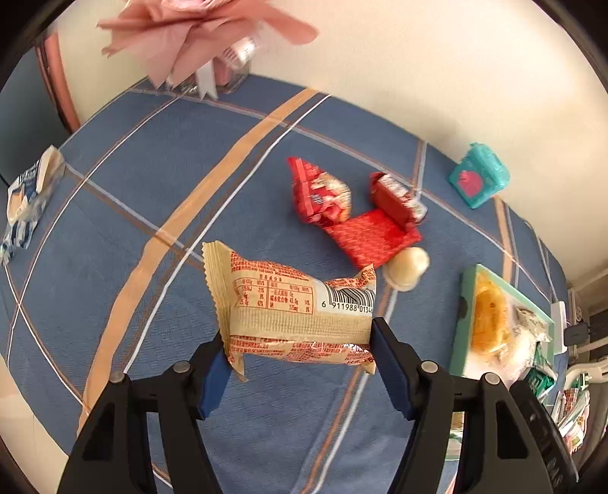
The distance between the lens and the beige snack pack at (293, 308) is 4in.
The point at (218, 87) appears at a camera distance of 12in.
Depth comparison of the point at (395, 434) and the point at (380, 86): the farther is the point at (380, 86).
Between the point at (174, 423) and the point at (353, 340), the one that lies farther from the camera is the point at (353, 340).
